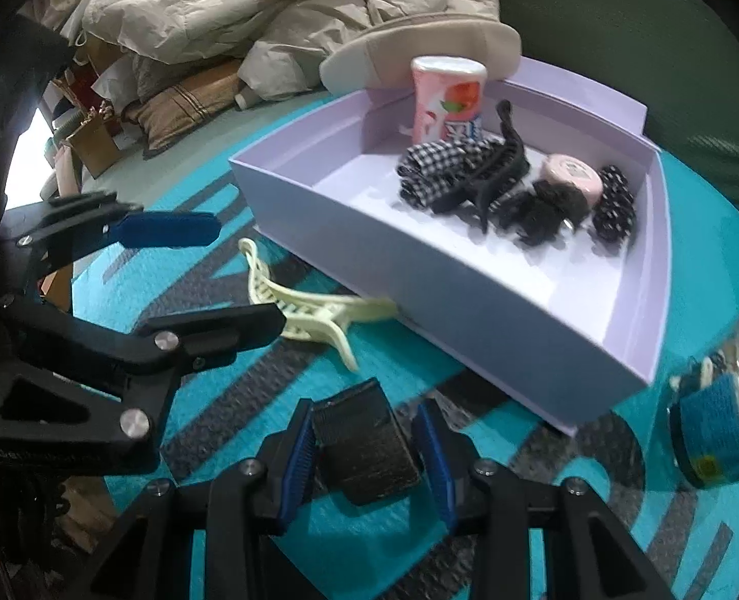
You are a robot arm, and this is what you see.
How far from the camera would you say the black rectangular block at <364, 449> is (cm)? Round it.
9
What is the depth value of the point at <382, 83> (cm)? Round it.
19
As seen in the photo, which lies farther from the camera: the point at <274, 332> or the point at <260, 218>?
point at <260, 218>
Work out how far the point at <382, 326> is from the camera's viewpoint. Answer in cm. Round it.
15
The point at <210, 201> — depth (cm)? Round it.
24
